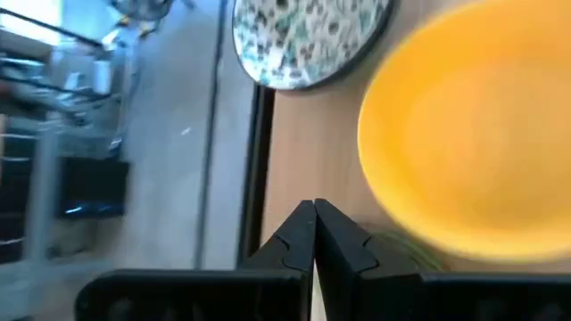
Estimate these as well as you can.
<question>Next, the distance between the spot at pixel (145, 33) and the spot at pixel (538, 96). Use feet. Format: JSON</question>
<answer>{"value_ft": 9.8}</answer>
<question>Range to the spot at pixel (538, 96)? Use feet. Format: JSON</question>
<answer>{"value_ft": 0.5}</answer>
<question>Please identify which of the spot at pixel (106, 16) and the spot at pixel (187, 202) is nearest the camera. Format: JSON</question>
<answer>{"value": "spot at pixel (187, 202)"}</answer>
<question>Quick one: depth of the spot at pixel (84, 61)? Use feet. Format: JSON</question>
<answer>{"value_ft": 9.0}</answer>
